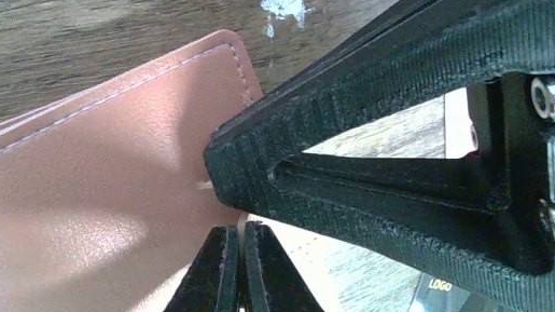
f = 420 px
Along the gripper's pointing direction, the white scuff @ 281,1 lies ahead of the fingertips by 5.2 centimeters.
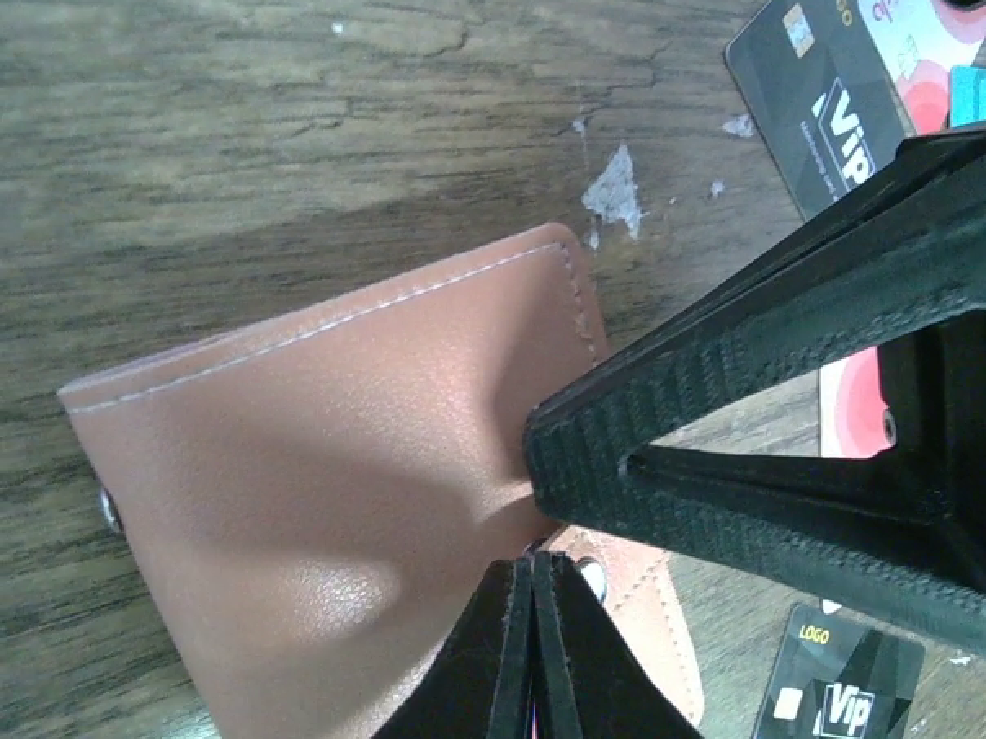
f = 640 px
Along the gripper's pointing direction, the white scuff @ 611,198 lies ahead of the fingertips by 6.2 centimeters.
